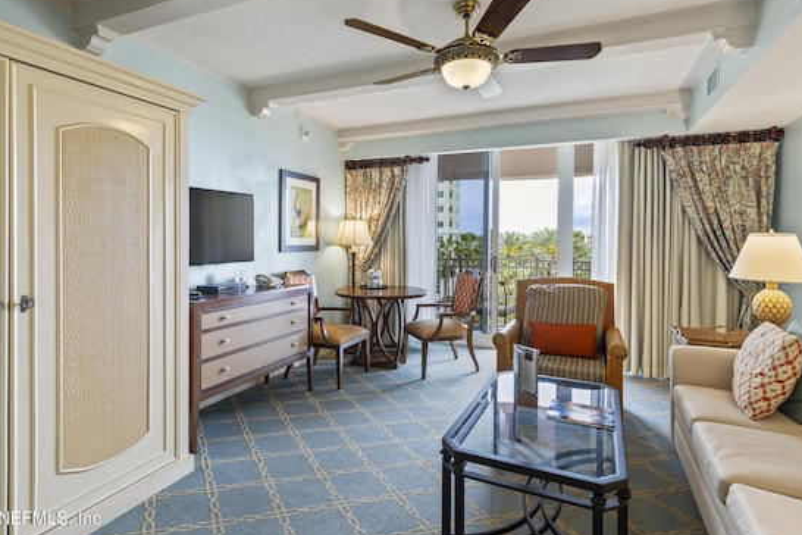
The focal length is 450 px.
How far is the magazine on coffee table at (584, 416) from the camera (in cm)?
211.7
